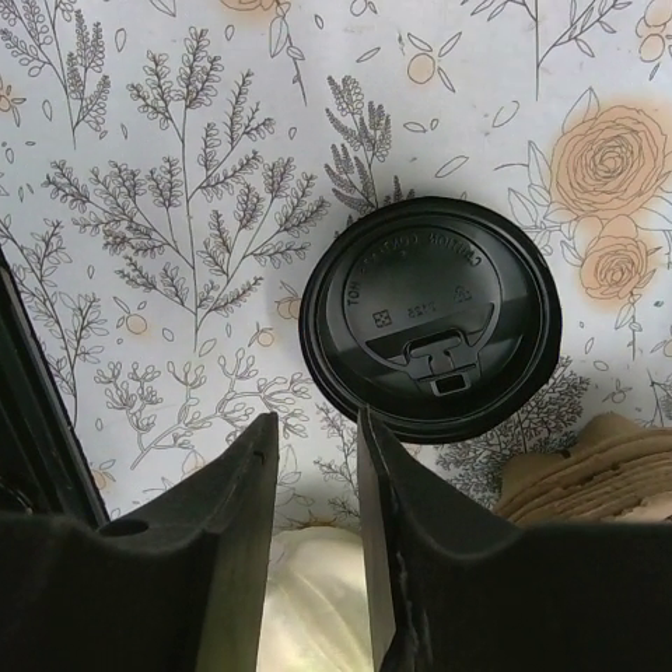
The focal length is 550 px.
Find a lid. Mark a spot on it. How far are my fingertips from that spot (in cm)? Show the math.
Where the fingertips would meet: at (314, 413), depth ≈ 14.9 cm
Lid: at (433, 318), depth ≈ 20.9 cm
Ahead = object depth - fingertip depth = 20.9 - 14.9 = 6.0 cm
Right of the fingertips ≈ 4.4 cm
Down from the fingertips ≈ -2.8 cm
Total distance = √(ahead² + right² + down²) = √(6.0² + 4.4² + (-2.8)²) = 7.9 cm
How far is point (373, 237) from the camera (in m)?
0.194
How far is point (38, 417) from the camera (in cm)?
25.8
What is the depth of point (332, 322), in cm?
21.3
